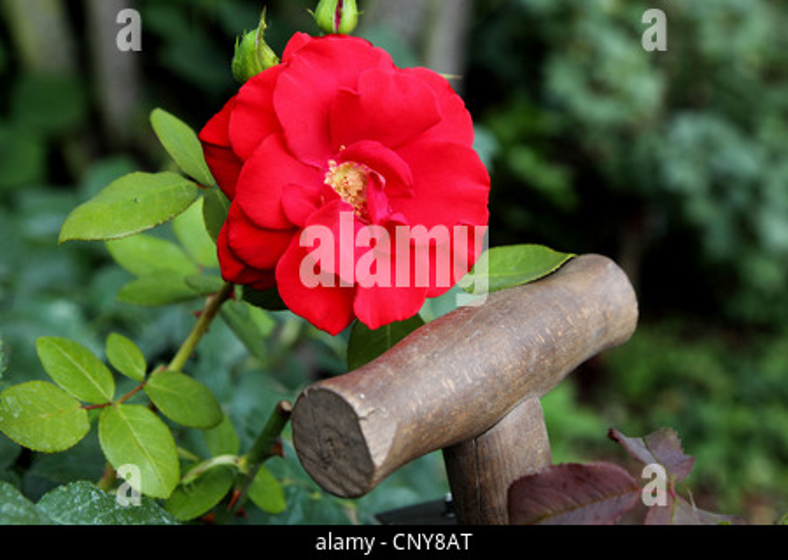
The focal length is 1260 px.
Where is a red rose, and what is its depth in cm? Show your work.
Pixel: (347, 184)
Endpoints: (277, 65), (421, 307)
Span in the image = sqrt((421 - 277)**2 + (307 - 65)**2) = 282 px
Actual span ~ 7.7 cm
Distance = focal length * actual span / span in the image = 1260 * 7.7 / 282 = 34.4 cm
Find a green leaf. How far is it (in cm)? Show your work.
Pixel: (130, 207)
Endpoints: (60, 231), (195, 184)
Span in the image = sqrt((195 - 60)**2 + (231 - 184)**2) = 143 px
Actual span ~ 4.2 cm
Distance = focal length * actual span / span in the image = 1260 * 4.2 / 143 = 37.0 cm
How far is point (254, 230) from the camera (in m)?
0.345
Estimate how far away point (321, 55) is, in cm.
35.0
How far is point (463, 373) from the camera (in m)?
0.356
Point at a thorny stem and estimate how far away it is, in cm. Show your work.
Pixel: (174, 363)
Endpoints: (97, 485), (228, 282)
Span in the image = sqrt((228 - 97)**2 + (485 - 282)**2) = 242 px
Actual span ~ 7.7 cm
Distance = focal length * actual span / span in the image = 1260 * 7.7 / 242 = 40.1 cm
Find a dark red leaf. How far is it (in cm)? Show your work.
Pixel: (573, 496)
Endpoints: (508, 503), (638, 489)
Span in the image = sqrt((638 - 508)**2 + (503 - 489)**2) = 131 px
Actual span ~ 3.5 cm
Distance = focal length * actual span / span in the image = 1260 * 3.5 / 131 = 33.7 cm
